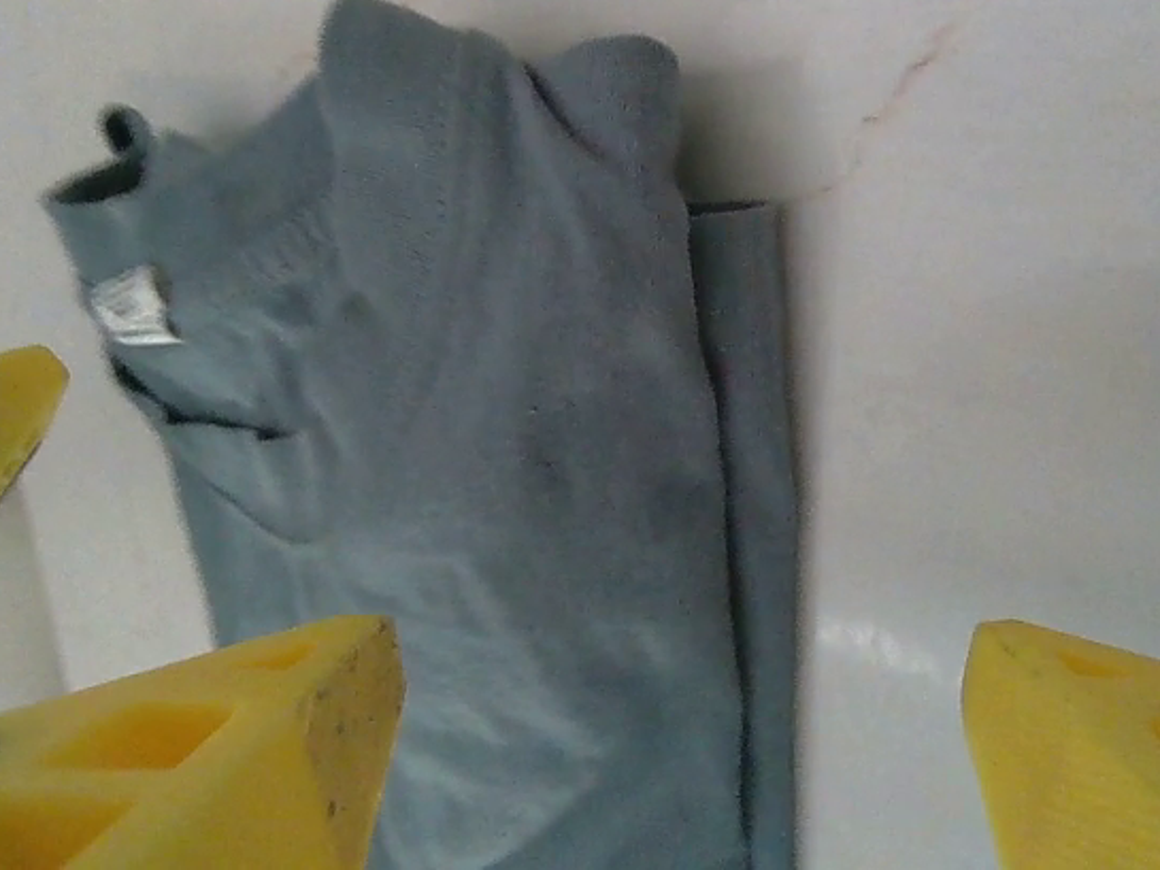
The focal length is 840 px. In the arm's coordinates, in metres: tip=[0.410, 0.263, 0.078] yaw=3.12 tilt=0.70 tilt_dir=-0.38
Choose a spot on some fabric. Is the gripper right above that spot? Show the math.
Fabric: pixel (454, 343)
Going straight down, the gripper lands at: (904, 494)
Error right in the picture ≈ -0.072 m
Error up in the picture ≈ 0.021 m
Picture right, in the arm's axes = (cos(yaw), sin(yaw)) = (cos(3.12), sin(3.12)) = (-1.000, 0.022)
Picture up, in the arm's axes = (-sin(yaw), cos(yaw)) = (-0.022, -1.000)
Move = error right × picture right + error up × picture up = -0.072 × (-1.000, 0.022) + 0.021 × (-0.022, -1.000) = (0.072, -0.023) m
Goal = tip + move = (0.410, 0.263) + (0.072, -0.023) = (0.482, 0.240) m
Distance to move = √(0.072² + (-0.023)²) = 0.076 m
Lined up (within 0.02 m)? 0.076 ≥ 0.02, so no
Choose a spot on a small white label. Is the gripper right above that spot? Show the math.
Small white label: pixel (128, 300)
Going straight down, the gripper lands at: (904, 494)
Error right in the picture ≈ -0.163 m
Error up in the picture ≈ 0.022 m
Picture right, in the arm's axes = (cos(yaw), sin(yaw)) = (cos(3.12), sin(3.12)) = (-1.000, 0.022)
Picture up, in the arm's axes = (-sin(yaw), cos(yaw)) = (-0.022, -1.000)
Move = error right × picture right + error up × picture up = -0.163 × (-1.000, 0.022) + 0.022 × (-0.022, -1.000) = (0.163, -0.026) m
Goal = tip + move = (0.410, 0.263) + (0.163, -0.026) = (0.573, 0.237) m
Distance to move = √(0.163² + (-0.026)²) = 0.165 m
Lined up (within 0.02 m)? 0.165 ≥ 0.02, so no
